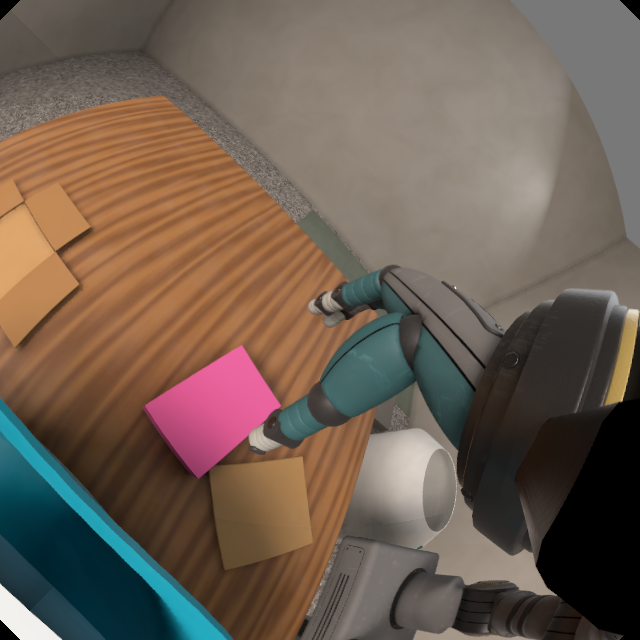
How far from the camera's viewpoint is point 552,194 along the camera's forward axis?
4.261 feet

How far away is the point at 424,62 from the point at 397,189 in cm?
104.6

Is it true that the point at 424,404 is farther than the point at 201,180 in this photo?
Yes

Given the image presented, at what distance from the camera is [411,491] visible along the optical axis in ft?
2.406

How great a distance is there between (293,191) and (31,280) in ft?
7.014

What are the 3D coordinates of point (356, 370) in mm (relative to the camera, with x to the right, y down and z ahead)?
(11, 16, 80)

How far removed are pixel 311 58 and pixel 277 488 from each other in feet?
7.730

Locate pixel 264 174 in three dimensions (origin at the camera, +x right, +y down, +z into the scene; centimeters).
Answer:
(-43.8, -114.8, 183.8)

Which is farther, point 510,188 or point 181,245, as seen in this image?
point 510,188

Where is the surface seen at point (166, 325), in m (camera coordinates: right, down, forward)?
(-0.172, 0.006, 0.262)

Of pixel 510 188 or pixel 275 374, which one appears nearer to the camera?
pixel 275 374

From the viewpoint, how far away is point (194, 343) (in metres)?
0.279

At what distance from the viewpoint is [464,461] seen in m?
0.045

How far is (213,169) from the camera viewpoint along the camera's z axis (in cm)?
39.6

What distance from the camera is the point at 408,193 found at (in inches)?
70.81

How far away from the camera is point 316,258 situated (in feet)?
1.655

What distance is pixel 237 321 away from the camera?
1.089ft

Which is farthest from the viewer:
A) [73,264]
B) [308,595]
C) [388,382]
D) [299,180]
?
[299,180]

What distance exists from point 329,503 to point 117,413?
0.296 metres

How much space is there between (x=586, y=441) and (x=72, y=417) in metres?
0.298

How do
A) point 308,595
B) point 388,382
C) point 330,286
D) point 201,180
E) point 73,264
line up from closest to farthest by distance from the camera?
point 388,382
point 73,264
point 308,595
point 201,180
point 330,286

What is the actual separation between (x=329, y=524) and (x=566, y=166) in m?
2.454

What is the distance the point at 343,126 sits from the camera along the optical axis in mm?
1603
